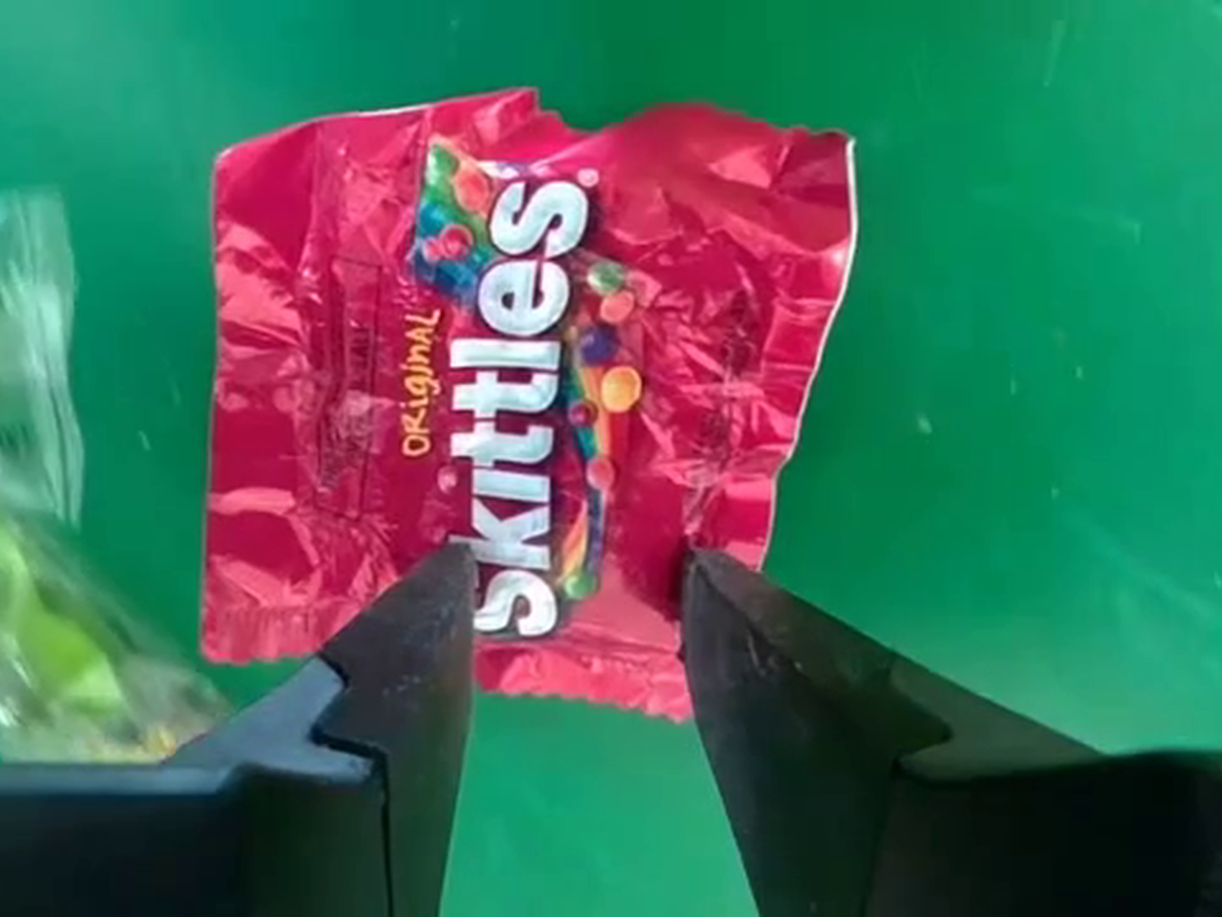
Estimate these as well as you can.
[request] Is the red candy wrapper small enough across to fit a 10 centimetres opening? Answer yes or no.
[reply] yes
